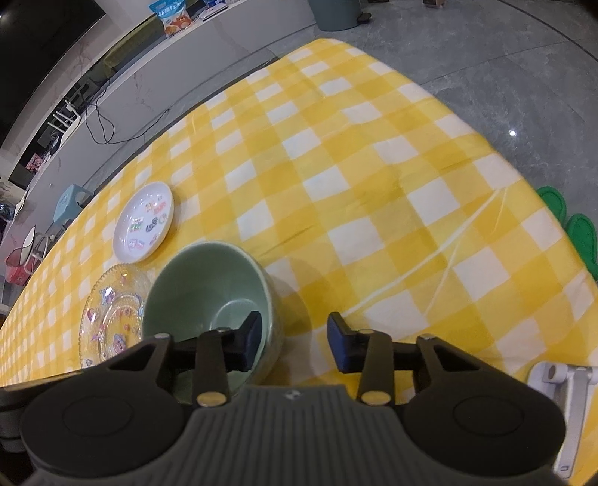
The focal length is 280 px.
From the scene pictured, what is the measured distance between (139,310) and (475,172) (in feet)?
0.999

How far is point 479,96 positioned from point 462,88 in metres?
0.065

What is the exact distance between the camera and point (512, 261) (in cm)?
13.9

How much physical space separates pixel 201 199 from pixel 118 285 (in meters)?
0.126

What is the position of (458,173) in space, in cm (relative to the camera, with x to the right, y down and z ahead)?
(11.9, -5.7, 17.4)

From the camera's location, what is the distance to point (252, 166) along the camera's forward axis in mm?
247

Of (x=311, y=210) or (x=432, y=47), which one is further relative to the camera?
(x=432, y=47)

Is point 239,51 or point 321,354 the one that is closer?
point 321,354

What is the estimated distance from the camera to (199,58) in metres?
1.098

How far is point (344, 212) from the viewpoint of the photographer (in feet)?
0.642

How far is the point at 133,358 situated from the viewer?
74mm

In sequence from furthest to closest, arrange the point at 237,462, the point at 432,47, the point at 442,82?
the point at 432,47, the point at 442,82, the point at 237,462

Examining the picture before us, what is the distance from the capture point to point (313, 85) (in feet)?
0.874

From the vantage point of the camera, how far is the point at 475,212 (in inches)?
6.28

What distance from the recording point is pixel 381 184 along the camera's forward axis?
0.194 m

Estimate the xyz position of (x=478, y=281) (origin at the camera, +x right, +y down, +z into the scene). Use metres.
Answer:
(0.113, 0.018, 0.145)

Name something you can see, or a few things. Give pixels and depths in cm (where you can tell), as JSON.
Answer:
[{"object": "white bracket", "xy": [561, 378]}, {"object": "bowl", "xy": [209, 295], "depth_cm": 16.8}]

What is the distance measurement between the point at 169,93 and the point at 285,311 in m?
1.478
